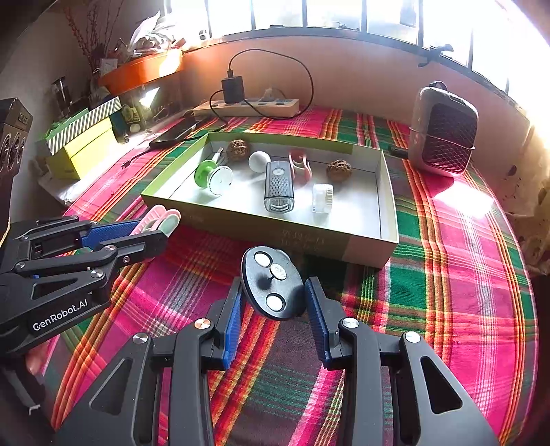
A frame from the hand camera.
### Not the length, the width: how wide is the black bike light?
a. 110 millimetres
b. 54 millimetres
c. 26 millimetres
c

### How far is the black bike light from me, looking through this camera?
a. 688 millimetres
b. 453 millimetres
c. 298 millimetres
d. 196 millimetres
d

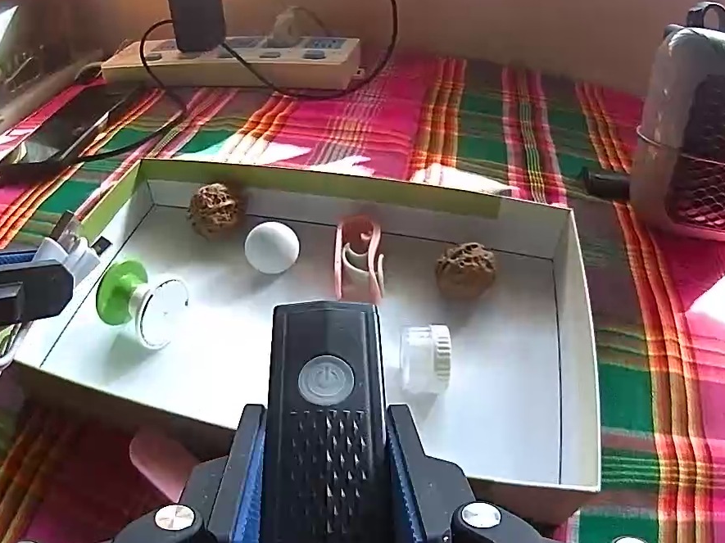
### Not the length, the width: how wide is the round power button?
13 millimetres

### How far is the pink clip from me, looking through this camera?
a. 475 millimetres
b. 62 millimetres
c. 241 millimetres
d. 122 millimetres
c

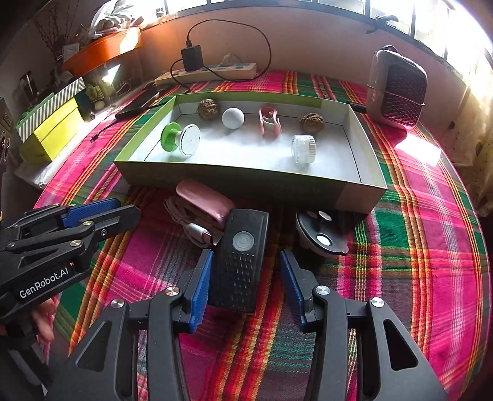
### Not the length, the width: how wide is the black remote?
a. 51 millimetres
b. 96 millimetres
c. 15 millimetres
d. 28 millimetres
d

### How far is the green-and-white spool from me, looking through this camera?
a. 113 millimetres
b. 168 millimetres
b

